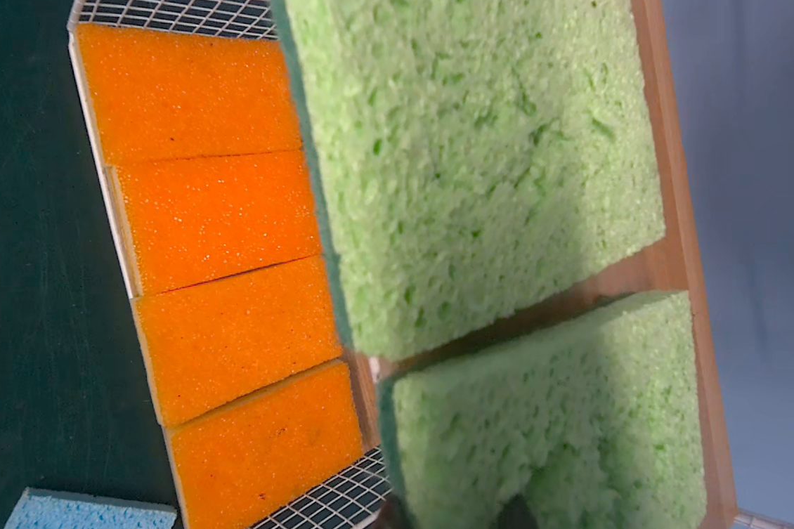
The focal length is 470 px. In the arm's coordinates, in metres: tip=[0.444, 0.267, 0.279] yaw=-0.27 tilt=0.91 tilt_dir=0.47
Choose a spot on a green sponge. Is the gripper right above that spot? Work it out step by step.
Green sponge: at (568, 443)
Where the gripper would land: (437, 518)
Error right in the picture ≈ 0.027 m
Error up in the picture ≈ 0.012 m
Picture right, in the arm's axes = (cos(yaw), sin(yaw)) = (cos(-0.27), sin(-0.27)) = (0.964, -0.267)
Picture up, in the arm's axes = (-sin(yaw), cos(yaw)) = (0.267, 0.964)
Move = error right * picture right + error up * picture up = 0.027 * (0.964, -0.267) + 0.012 * (0.267, 0.964) = (0.029, 0.004) m
Target = tip + move = (0.444, 0.267) + (0.029, 0.004) = (0.473, 0.271) m
Distance to move = sqrt(0.029^2 + 0.004^2) = 0.029 m
Lined up (within 0.02 m)? 0.029 >= 0.02, so no
